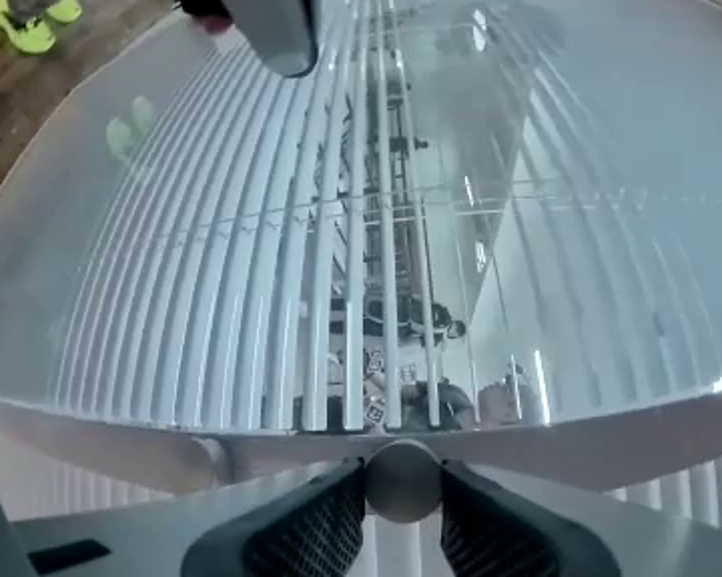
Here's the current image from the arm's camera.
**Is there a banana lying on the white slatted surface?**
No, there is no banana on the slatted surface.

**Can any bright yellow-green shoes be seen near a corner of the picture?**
Yes, there are bright yellow-green shoes at the top left.

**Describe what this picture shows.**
A wide-angle view from a gripper with dark textured fingertips shows a shiny, pale slatted surface with reflections in it, and bright yellow-green shoes on a brown floor at the top left.

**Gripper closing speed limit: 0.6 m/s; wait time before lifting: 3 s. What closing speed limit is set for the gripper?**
0.6 m/s

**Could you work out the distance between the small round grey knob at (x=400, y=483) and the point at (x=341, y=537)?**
32 mm

